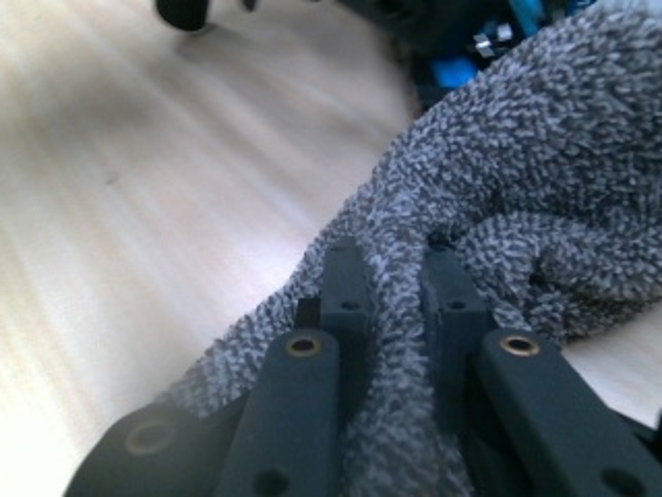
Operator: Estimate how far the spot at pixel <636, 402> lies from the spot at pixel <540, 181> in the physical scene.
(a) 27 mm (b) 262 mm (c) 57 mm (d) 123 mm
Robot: c
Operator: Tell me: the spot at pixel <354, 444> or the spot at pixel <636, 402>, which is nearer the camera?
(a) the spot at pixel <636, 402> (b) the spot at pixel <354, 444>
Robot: b
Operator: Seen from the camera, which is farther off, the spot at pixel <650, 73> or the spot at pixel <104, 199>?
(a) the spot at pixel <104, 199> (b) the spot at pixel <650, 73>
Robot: a
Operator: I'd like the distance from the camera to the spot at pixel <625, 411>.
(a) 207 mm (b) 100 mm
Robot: b
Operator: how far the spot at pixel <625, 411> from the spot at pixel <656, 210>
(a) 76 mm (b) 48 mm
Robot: b
